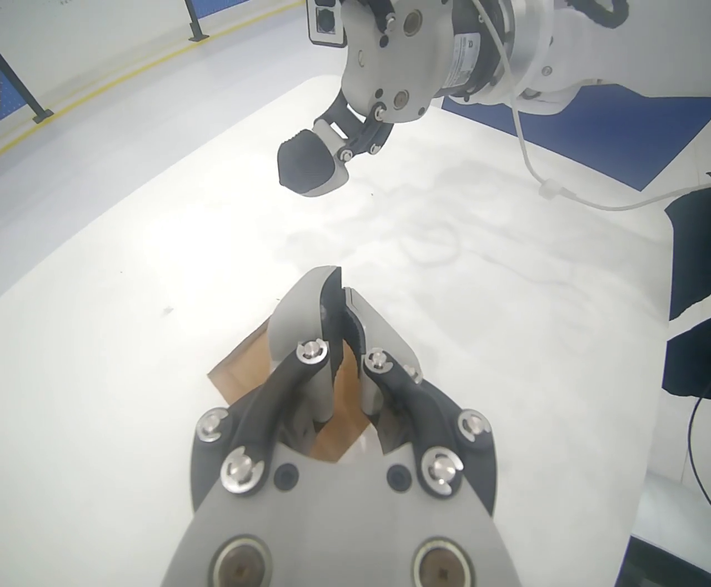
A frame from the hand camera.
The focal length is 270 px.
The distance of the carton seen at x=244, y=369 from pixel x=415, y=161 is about 328 mm.
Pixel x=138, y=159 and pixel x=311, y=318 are 1937 mm apart.
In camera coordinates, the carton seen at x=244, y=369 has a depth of 226 mm.
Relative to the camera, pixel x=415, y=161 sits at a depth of 353 mm.
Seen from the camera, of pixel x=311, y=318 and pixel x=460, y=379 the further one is pixel x=460, y=379.
